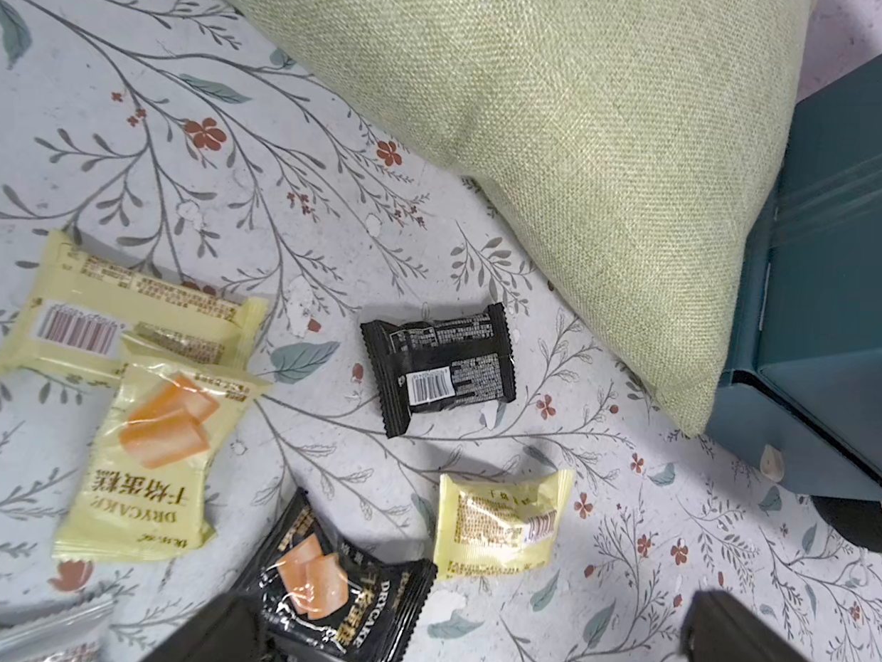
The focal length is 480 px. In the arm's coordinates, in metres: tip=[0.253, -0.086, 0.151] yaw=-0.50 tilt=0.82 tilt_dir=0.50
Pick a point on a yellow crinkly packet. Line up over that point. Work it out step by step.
Yellow crinkly packet: at (136, 515)
Going straight down, the gripper lands at: (328, 524)
Offset right in the picture ≈ -0.069 m
Offset up in the picture ≈ 0.010 m
Picture right, in the arm's axes = (cos(yaw), sin(yaw)) = (cos(-0.50), sin(-0.50)) = (0.878, -0.479)
Picture up, in the arm's axes = (-sin(yaw), cos(yaw)) = (0.479, 0.878)
Move = offset right × picture right + offset up × picture up = -0.069 × (0.878, -0.479) + 0.010 × (0.479, 0.878) = (-0.056, 0.042) m
Target = tip + move = (0.253, -0.086) + (-0.056, 0.042) = (0.197, -0.044) m
Length of the move = √((-0.056)² + 0.042²) = 0.070 m
Already lined up (within 0.02 m)? 0.070 ≥ 0.02, so no
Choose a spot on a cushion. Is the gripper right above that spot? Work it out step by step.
Cushion: at (577, 61)
Going straight down, the gripper lands at: (328, 524)
Offset right in the picture ≈ 0.059 m
Offset up in the picture ≈ 0.165 m
Picture right, in the arm's axes = (cos(yaw), sin(yaw)) = (cos(-0.50), sin(-0.50)) = (0.878, -0.479)
Picture up, in the arm's axes = (-sin(yaw), cos(yaw)) = (0.479, 0.878)
Move = offset right × picture right + offset up × picture up = 0.059 × (0.878, -0.479) + 0.165 × (0.479, 0.878) = (0.131, 0.117) m
Target = tip + move = (0.253, -0.086) + (0.131, 0.117) = (0.384, 0.031) m
Length of the move = √(0.131² + 0.117²) = 0.176 m
Lined up (within 0.02 m)? 0.176 ≥ 0.02, so no
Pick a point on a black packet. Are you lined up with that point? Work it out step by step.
Black packet: at (440, 364)
Going straight down, the gripper lands at: (328, 524)
Offset right in the picture ≈ 0.050 m
Offset up in the picture ≈ 0.071 m
Picture right, in the arm's axes = (cos(yaw), sin(yaw)) = (cos(-0.50), sin(-0.50)) = (0.878, -0.479)
Picture up, in the arm's axes = (-sin(yaw), cos(yaw)) = (0.479, 0.878)
Move = offset right × picture right + offset up × picture up = 0.050 × (0.878, -0.479) + 0.071 × (0.479, 0.878) = (0.078, 0.038) m
Target = tip + move = (0.253, -0.086) + (0.078, 0.038) = (0.331, -0.048) m
Length of the move = √(0.078² + 0.038²) = 0.087 m
Lined up (within 0.02 m)? 0.087 ≥ 0.02, so no
